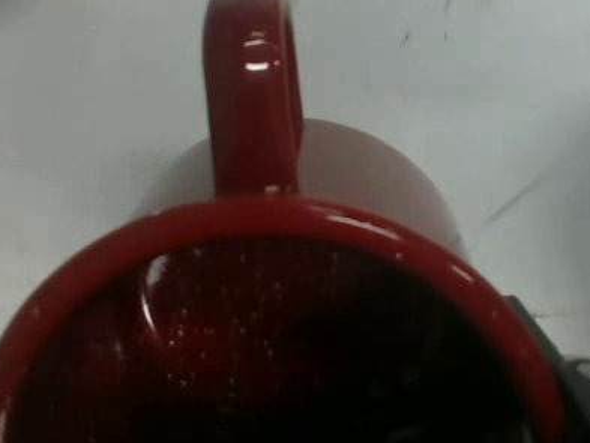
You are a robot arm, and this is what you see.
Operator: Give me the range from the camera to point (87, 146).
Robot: Point (87, 146) appears at a camera distance of 11.9 inches.
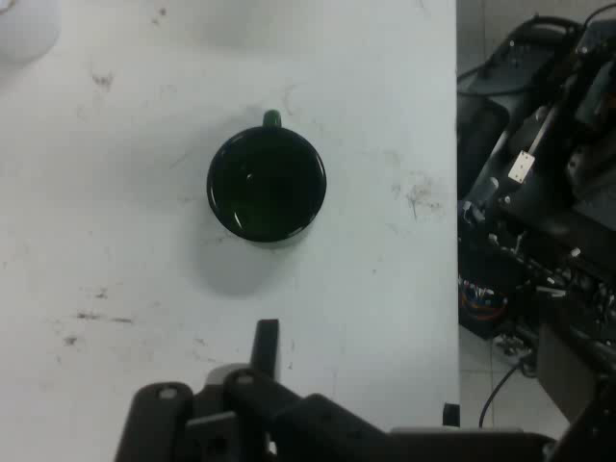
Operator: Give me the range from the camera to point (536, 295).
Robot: Point (536, 295) appears at a camera distance of 35.7 inches.
